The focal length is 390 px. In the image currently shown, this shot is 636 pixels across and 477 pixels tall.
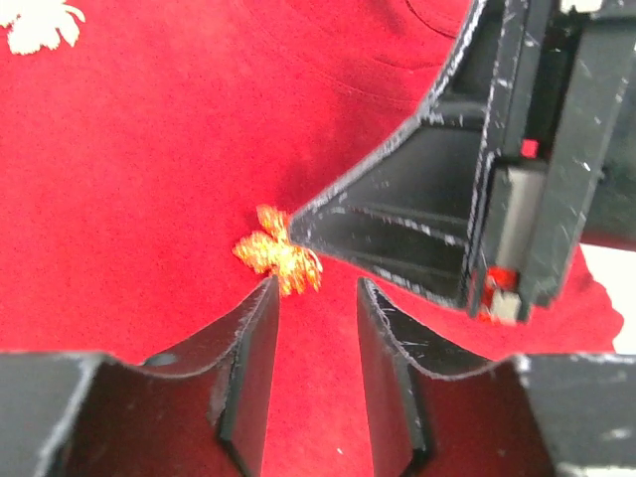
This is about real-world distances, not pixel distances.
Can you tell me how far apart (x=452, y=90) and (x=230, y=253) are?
127mm

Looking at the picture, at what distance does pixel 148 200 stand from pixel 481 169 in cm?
15.3

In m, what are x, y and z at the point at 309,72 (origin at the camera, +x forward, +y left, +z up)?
(0.207, 0.006, 0.091)

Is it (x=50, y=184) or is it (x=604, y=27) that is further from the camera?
(x=50, y=184)

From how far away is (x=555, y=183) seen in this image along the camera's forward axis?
0.326ft

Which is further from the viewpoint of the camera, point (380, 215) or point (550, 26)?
point (380, 215)

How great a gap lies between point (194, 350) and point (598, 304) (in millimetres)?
233

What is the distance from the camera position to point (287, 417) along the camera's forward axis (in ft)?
0.640

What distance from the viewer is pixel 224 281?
0.636ft

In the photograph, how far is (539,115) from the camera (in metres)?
0.115

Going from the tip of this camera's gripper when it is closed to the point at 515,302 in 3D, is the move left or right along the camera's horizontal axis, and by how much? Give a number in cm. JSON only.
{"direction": "right", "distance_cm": 6.0}

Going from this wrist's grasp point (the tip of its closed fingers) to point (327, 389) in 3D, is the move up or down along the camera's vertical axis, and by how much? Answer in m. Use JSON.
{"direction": "down", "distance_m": 0.058}

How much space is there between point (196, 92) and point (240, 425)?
171 millimetres

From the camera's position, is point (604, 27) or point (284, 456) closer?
point (604, 27)

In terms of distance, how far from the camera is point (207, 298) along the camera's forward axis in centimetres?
19.2

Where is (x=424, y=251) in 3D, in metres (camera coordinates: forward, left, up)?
(0.145, -0.039, -0.004)

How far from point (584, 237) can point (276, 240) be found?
13.0cm

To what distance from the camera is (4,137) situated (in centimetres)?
18.1

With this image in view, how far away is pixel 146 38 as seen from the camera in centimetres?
19.4

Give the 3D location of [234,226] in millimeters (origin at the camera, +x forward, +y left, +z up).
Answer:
(197, 44, 8)

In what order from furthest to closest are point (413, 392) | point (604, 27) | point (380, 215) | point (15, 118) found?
point (15, 118)
point (380, 215)
point (604, 27)
point (413, 392)

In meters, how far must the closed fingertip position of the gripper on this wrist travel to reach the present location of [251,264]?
0.057

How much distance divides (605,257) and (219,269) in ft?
0.751

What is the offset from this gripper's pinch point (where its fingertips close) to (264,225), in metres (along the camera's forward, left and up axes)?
(0.047, 0.027, 0.026)

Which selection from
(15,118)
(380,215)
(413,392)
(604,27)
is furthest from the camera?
(15,118)

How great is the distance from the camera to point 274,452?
0.193 m

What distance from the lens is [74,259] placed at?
0.183 metres
